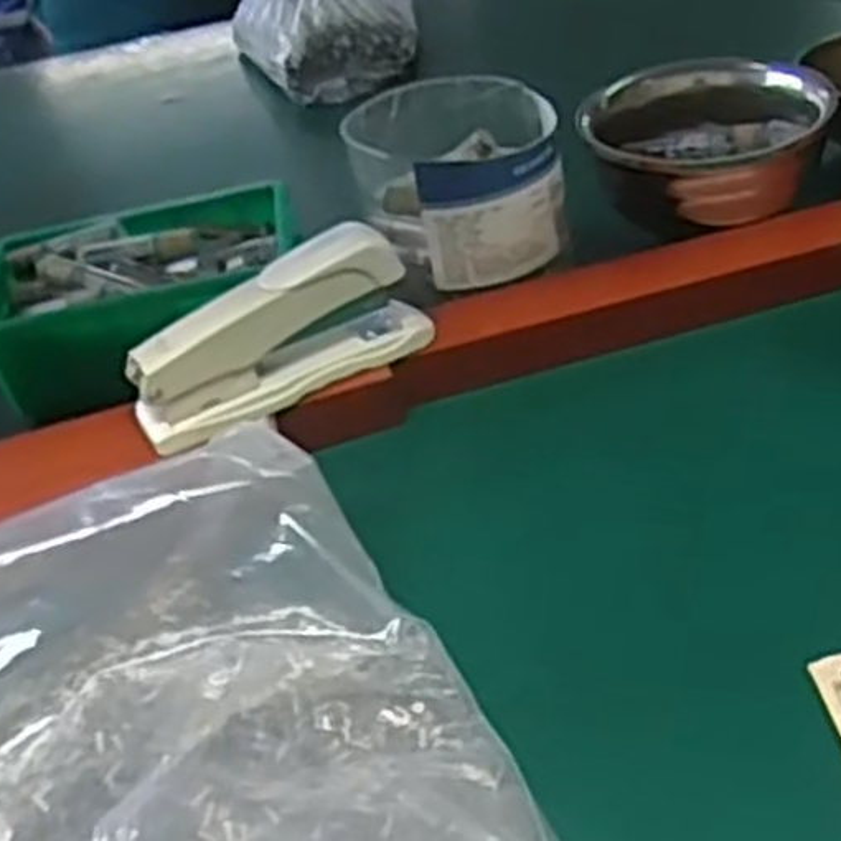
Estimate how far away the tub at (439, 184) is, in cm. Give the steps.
Edge pixels: (352, 174), (564, 174)
Actual span ≈ 10.3 cm
Span in the image = 564 - 352 = 212 px
Focal length ≈ 1190 px
Distance from the camera = focal length × actual span / span in the image = 1190 × 10.3 / 212 = 57.8 cm
